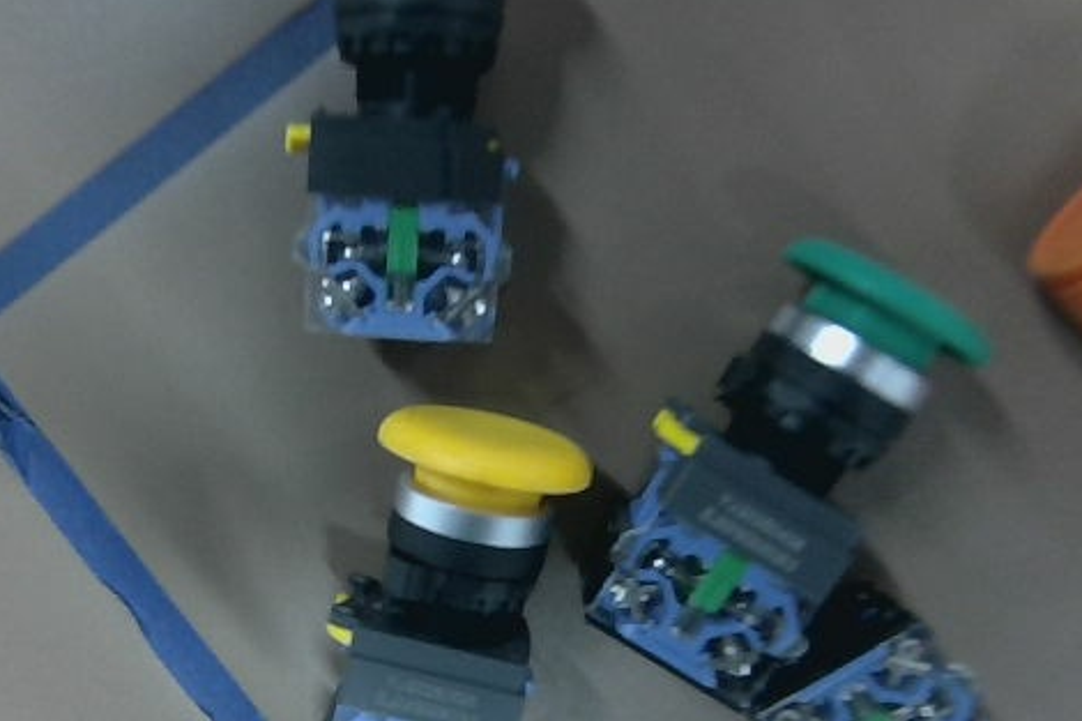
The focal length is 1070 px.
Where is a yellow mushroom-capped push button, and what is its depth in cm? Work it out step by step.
Position in the image: (475, 459)
Endpoints: (377, 435), (585, 487)
Size in pixels = √((585 - 377)² + (487 - 435)²) = 214 px
Real size ≈ 3.7 cm
Distance from the camera = focal length × real size / size in pixels = 1070 × 3.7 / 214 = 18.5 cm
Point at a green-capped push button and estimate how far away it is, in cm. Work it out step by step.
Position in the image: (859, 293)
Endpoints: (785, 255), (983, 363)
Size in pixels = √((983 - 785)² + (363 - 255)²) = 226 px
Real size ≈ 3.6 cm
Distance from the camera = focal length × real size / size in pixels = 1070 × 3.6 / 226 = 17.0 cm
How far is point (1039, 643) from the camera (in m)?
0.211
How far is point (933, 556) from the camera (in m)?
0.210
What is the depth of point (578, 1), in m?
0.200
